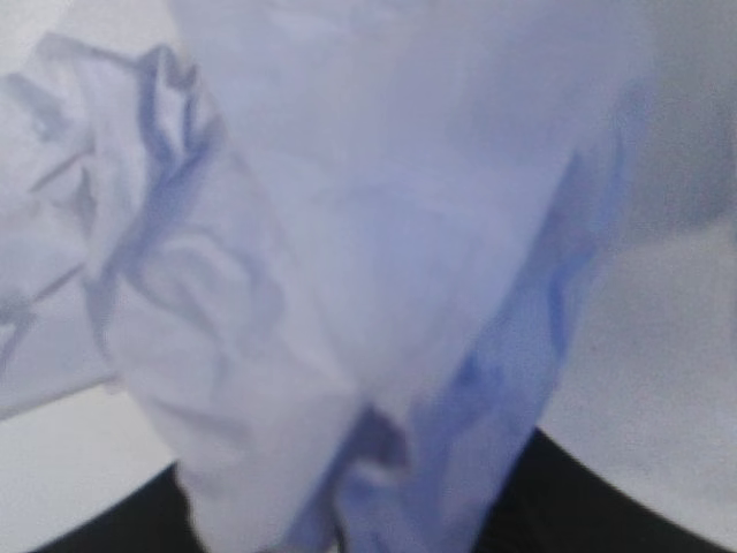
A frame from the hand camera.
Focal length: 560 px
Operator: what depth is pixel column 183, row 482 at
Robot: 0.075 m from the camera.
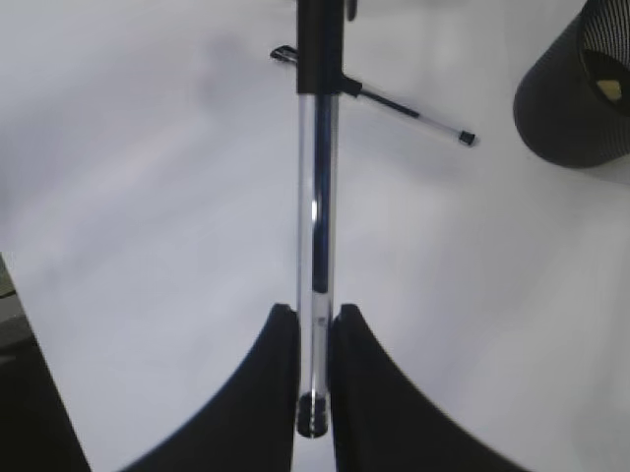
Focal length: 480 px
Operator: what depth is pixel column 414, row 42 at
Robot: 0.336 m from the camera.
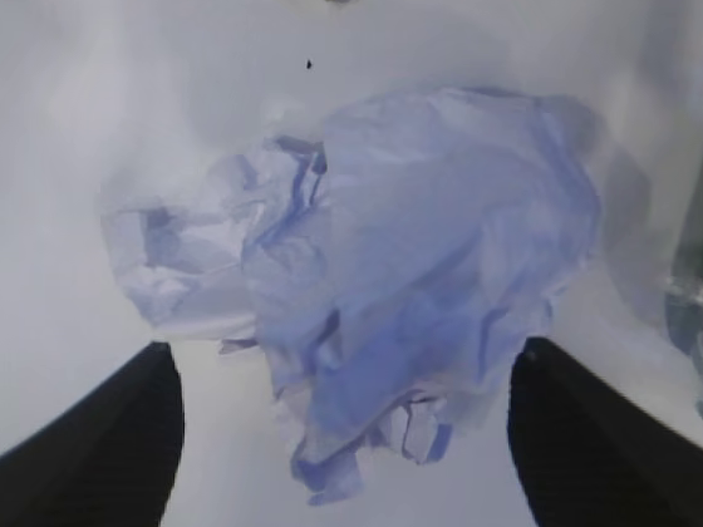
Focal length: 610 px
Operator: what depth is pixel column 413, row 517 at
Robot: 0.218 m from the camera.
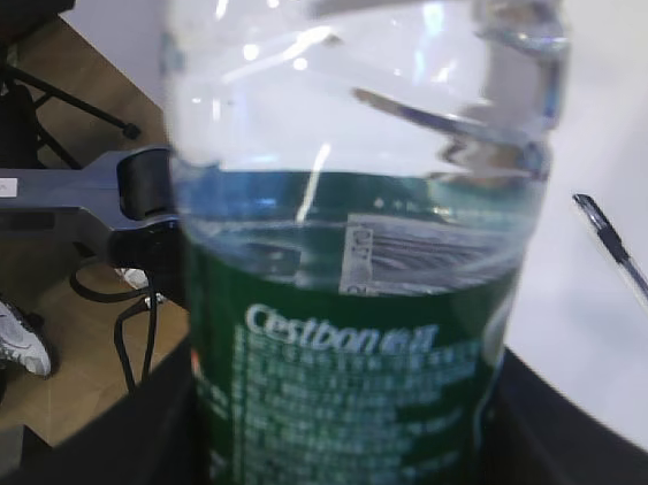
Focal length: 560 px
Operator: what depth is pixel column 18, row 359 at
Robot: 1.923 m from the camera.
